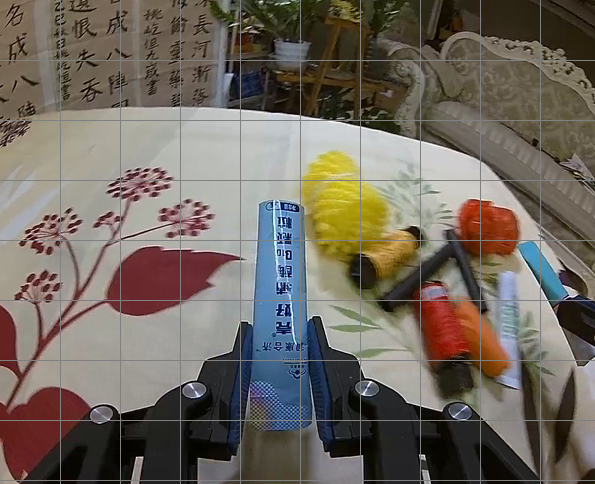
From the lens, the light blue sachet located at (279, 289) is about 112mm away.
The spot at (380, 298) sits 181mm from the camera.
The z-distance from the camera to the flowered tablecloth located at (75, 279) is 156mm.
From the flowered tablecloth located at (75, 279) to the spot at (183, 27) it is 999mm.
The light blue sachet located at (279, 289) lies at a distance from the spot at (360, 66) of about 1385mm.
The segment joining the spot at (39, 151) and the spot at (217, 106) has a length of 943mm.
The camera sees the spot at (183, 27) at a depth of 790mm.
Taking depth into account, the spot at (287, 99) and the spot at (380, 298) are 1545mm apart.
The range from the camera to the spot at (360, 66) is 1201mm.
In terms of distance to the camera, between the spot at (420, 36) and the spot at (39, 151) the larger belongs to the spot at (420, 36).
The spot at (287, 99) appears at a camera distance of 1508mm.
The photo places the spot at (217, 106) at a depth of 1104mm.
